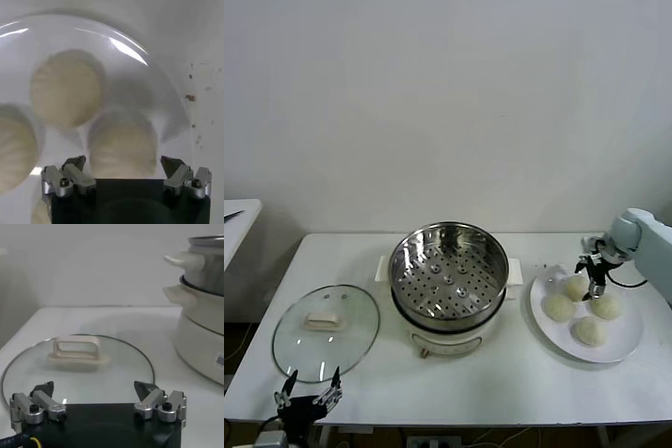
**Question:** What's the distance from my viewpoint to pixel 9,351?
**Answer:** 42.8 centimetres.

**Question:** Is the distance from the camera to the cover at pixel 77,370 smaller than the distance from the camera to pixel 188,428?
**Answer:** No.

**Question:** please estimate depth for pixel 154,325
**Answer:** 56.7 centimetres.

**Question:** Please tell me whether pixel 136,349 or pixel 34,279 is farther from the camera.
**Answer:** Pixel 34,279.

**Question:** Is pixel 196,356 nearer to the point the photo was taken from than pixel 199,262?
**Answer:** No.

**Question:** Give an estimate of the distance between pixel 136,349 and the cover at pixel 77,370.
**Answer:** 14.4 centimetres.

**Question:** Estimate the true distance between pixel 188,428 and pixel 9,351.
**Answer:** 37.6 centimetres.

